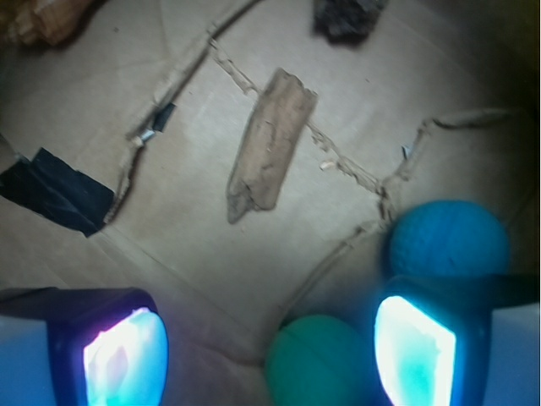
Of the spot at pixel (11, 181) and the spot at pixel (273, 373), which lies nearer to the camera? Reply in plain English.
Of the spot at pixel (11, 181) and the spot at pixel (273, 373), nearest the camera position is the spot at pixel (273, 373).

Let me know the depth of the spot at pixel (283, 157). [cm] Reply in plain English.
In camera coordinates, the spot at pixel (283, 157) has a depth of 11.6 cm.

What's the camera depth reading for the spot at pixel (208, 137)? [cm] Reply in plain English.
Along the camera's viewing axis, the spot at pixel (208, 137) is 12.6 cm out.

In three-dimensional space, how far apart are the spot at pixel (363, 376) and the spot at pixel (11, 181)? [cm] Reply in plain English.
The Euclidean distance from the spot at pixel (363, 376) to the spot at pixel (11, 181) measures 17.4 cm.

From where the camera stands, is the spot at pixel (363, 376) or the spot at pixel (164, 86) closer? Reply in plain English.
From the camera's viewpoint, the closer of the spot at pixel (363, 376) and the spot at pixel (164, 86) is the spot at pixel (363, 376).

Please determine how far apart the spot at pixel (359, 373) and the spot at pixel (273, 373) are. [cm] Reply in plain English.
distance from the spot at pixel (359, 373) to the spot at pixel (273, 373) is roughly 2.9 cm

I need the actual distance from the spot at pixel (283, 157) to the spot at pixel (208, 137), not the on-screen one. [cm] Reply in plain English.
Taking depth into account, the spot at pixel (283, 157) and the spot at pixel (208, 137) are 3.6 cm apart.

